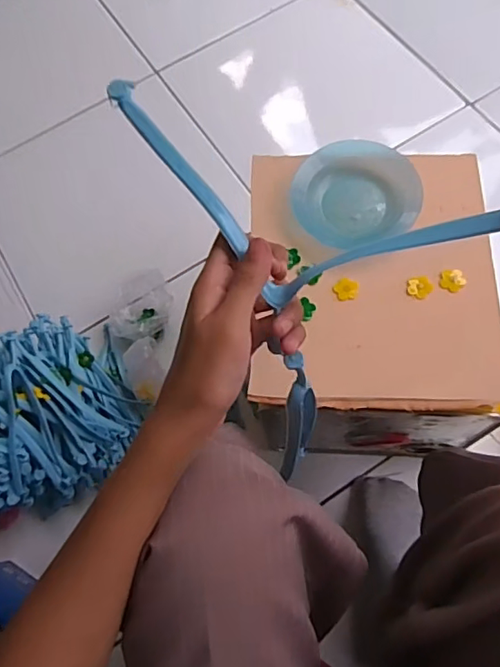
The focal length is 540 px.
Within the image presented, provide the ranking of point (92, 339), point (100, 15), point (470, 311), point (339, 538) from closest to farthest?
point (339, 538)
point (470, 311)
point (92, 339)
point (100, 15)

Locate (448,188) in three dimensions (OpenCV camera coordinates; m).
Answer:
(0.207, -0.152, 0.559)

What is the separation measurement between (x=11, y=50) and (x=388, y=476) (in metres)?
1.053

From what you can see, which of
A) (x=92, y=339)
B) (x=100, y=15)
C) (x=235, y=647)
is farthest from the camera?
(x=100, y=15)

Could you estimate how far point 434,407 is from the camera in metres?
0.476

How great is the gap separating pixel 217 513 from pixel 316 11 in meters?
1.024

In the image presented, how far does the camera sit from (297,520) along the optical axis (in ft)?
1.032

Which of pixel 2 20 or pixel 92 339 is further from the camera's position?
pixel 2 20

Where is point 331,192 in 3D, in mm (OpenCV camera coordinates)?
(83, -144, 549)

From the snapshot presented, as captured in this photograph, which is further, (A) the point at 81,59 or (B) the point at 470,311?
(A) the point at 81,59

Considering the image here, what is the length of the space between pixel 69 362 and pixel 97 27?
0.814m

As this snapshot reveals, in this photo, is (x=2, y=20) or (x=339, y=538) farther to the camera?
(x=2, y=20)

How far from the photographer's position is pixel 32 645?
10.91 inches

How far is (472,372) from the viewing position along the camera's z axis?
501 mm

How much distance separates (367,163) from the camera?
1.774 feet

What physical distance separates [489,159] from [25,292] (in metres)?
0.795

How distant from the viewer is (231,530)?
293mm

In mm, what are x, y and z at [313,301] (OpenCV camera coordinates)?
(62, -32, 528)

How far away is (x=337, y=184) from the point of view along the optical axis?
548 mm

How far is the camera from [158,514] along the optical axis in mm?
299

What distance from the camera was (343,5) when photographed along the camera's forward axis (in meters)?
1.004

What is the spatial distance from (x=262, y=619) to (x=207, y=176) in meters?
0.884

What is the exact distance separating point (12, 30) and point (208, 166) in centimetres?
47.2
